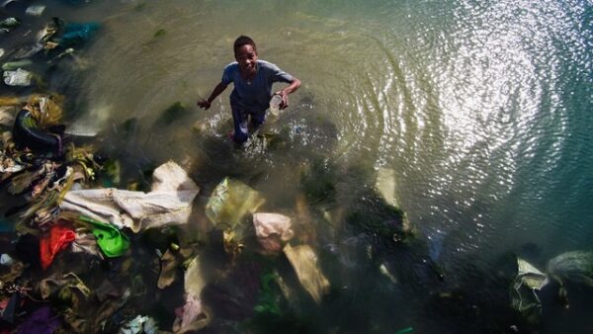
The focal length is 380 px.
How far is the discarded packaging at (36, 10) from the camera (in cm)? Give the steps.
Edges: (25, 10), (44, 10)
Actual span ≈ 33.4 cm
Span in pixels = 44 − 25 = 19 px
Distance = focal length × actual span / span in pixels = 380 × 33.4 / 19 = 668.0 cm
